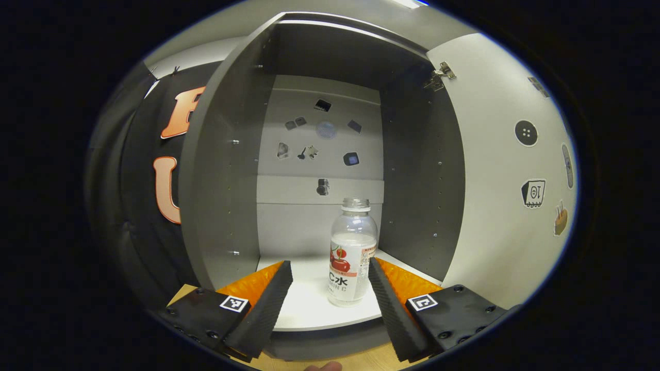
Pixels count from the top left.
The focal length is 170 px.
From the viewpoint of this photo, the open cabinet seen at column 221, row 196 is 16.2 centimeters away.
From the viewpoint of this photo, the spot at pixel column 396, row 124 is 41.7 centimeters away.
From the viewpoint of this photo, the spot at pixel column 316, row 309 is 19.5 centimeters away.
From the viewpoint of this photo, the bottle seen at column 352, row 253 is 19.7 centimeters away.
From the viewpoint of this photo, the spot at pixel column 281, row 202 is 39.5 centimeters away.
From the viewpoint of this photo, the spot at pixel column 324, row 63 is 35.3 centimeters away.
